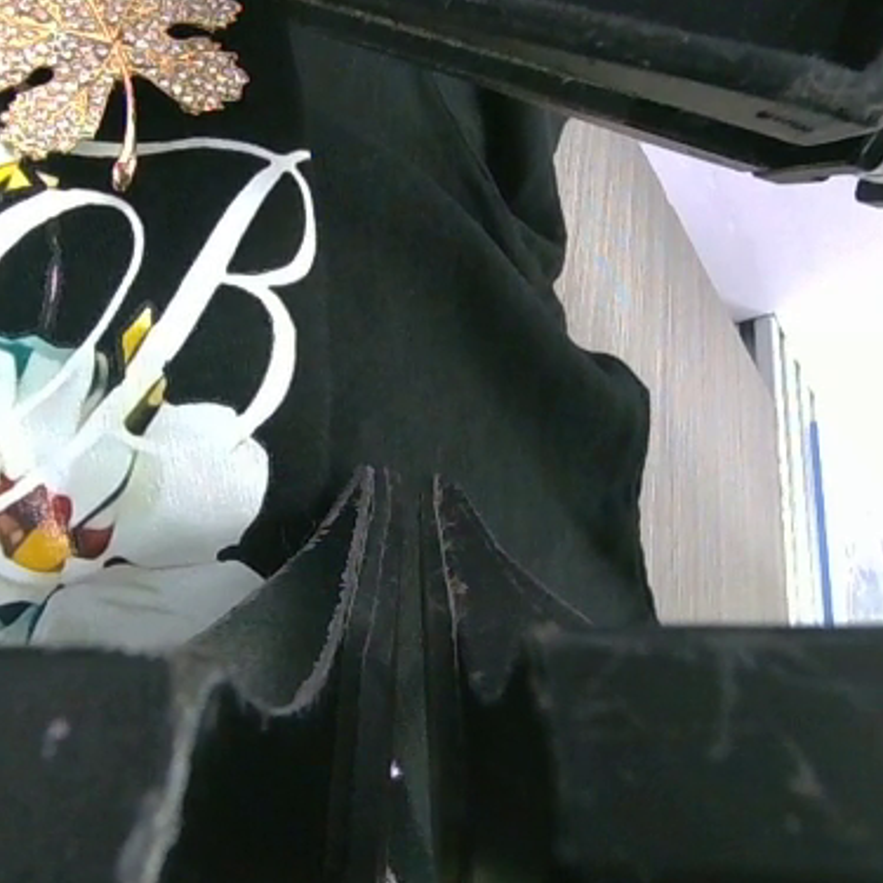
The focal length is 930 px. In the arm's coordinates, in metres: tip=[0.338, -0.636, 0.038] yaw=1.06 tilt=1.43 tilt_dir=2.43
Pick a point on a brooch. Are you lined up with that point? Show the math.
Brooch: pixel (60, 5)
Spot straight below the gripper: (375, 495)
Offset right in the picture ≈ -0.074 m
Offset up in the picture ≈ 0.041 m
Picture right, in the arm's axes = (cos(yaw), sin(yaw)) = (cos(1.06), sin(1.06)) = (0.489, 0.872)
Picture up, in the arm's axes = (-sin(yaw), cos(yaw)) = (-0.872, 0.489)
Move = offset right * picture right + offset up * picture up = -0.074 * (0.489, 0.872) + 0.041 * (-0.872, 0.489) = (-0.072, -0.044) m
Goal = tip + move = (0.338, -0.636) + (-0.072, -0.044) = (0.266, -0.680) m
Distance to move = sqrt((-0.072)^2 + (-0.044)^2) = 0.084 m
Lined up (within 0.02 m)? 0.084 >= 0.02, so no
